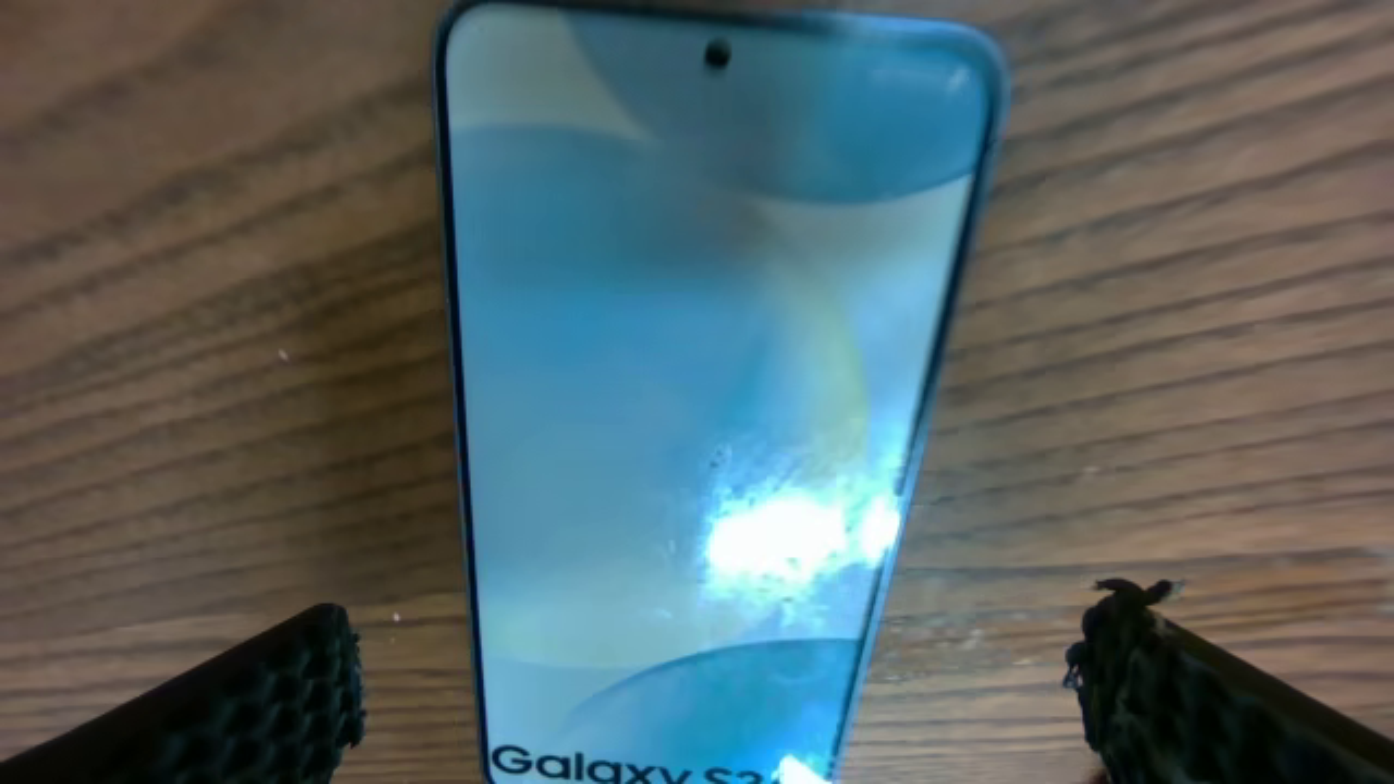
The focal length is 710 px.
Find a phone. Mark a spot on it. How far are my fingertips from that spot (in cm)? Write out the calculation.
Where the fingertips would meet: at (691, 643), depth ≈ 9.5 cm
Phone: at (713, 170), depth ≈ 9.6 cm
Forward = object depth - fingertip depth = 9.6 - 9.5 = 0.1 cm
Right of the fingertips ≈ 0.3 cm
Down from the fingertips ≈ -6.4 cm
Distance = √(forward² + right² + down²) = √(0.1² + 0.3² + (-6.4)²) = 6.4 cm
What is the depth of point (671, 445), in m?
0.115
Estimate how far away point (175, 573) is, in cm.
14.3
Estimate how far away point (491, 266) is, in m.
0.104
